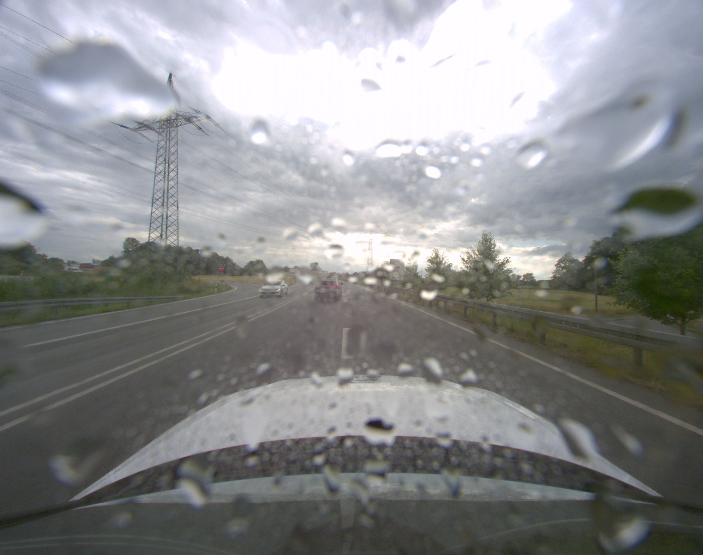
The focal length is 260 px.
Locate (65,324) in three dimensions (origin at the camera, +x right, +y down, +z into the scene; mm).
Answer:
(-10512, 1747, 9516)

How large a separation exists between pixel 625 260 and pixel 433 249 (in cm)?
2101

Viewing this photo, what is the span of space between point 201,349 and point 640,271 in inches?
504

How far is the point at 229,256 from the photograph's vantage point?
128ft

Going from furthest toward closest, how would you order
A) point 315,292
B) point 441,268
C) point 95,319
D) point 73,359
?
1. point 441,268
2. point 315,292
3. point 95,319
4. point 73,359

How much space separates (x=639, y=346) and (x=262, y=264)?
4227 cm

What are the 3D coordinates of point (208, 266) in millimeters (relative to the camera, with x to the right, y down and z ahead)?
(-21416, -1351, 37960)

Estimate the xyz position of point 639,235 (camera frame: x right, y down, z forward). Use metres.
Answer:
(8.52, -1.21, 7.93)

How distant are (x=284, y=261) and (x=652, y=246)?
40272mm

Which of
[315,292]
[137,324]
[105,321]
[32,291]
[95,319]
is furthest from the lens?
[32,291]

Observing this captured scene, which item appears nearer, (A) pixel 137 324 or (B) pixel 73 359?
(B) pixel 73 359

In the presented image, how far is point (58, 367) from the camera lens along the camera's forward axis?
4850mm

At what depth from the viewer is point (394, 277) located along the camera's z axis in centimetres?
2939

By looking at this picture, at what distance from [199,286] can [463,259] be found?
116 feet

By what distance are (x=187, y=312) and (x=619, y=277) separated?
56.5 feet

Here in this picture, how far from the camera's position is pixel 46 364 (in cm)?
495

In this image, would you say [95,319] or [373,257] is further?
[373,257]

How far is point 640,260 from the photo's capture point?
27.3 ft

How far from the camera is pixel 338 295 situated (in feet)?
53.1

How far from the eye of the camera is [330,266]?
16.2 metres

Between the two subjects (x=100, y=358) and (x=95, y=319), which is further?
(x=95, y=319)

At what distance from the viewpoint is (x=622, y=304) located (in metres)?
8.28

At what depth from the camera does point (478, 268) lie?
57.5ft
